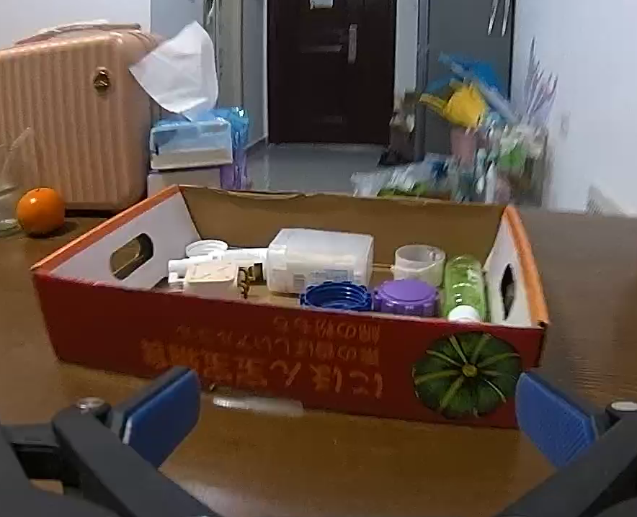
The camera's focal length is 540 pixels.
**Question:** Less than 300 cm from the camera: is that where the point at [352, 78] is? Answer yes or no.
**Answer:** No.

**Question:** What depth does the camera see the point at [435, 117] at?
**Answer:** 305.1 cm.

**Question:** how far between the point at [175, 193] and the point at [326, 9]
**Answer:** 450.8 cm.

